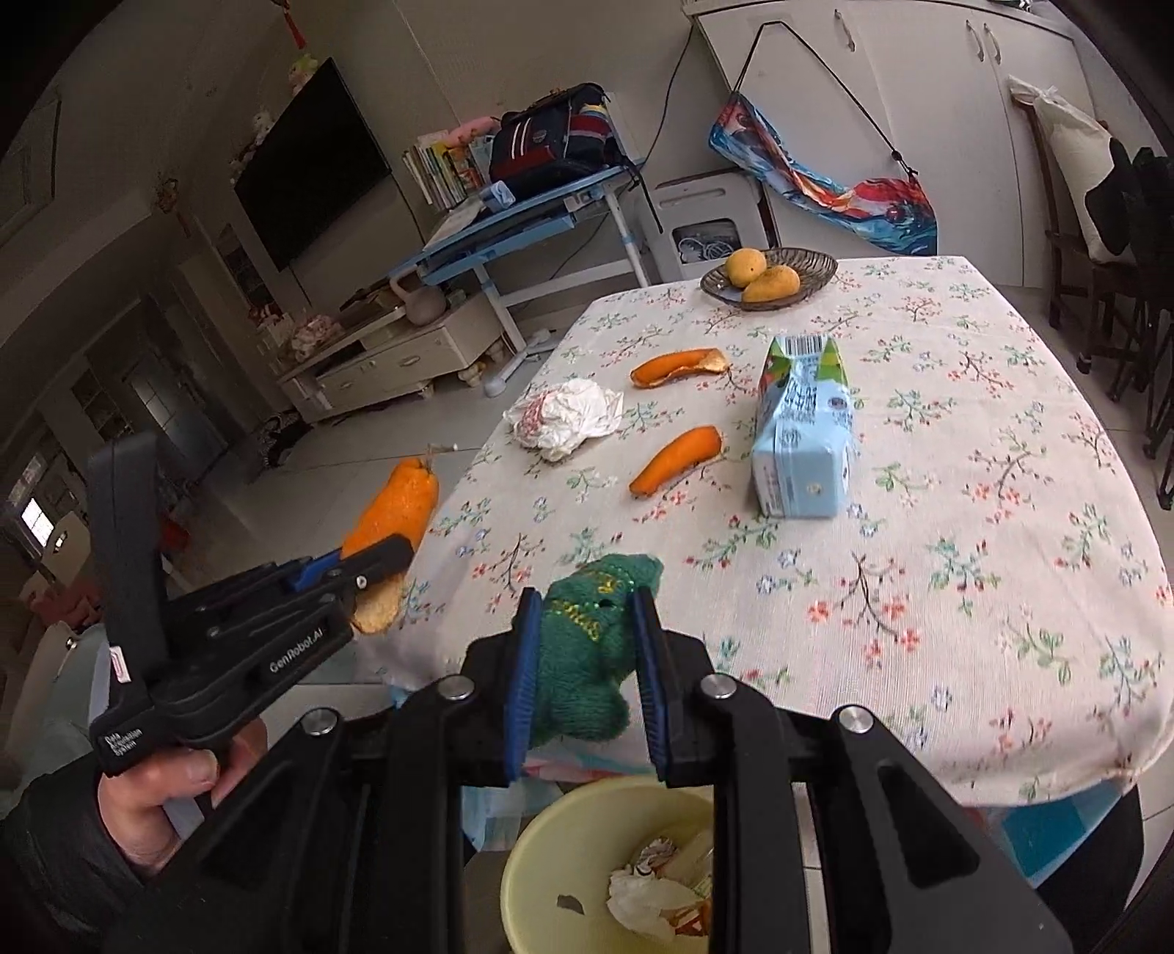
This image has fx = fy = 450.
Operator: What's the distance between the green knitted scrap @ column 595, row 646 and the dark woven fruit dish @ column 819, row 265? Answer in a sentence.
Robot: They're about 0.465 meters apart.
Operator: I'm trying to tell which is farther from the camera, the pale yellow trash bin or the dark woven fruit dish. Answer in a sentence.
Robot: I'd go with the dark woven fruit dish.
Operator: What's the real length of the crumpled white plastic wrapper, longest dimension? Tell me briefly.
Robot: 0.091 meters or so.
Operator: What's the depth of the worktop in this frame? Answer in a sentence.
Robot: The camera is 0.147 meters from the worktop.
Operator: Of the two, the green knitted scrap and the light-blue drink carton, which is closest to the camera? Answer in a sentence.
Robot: The green knitted scrap is closest.
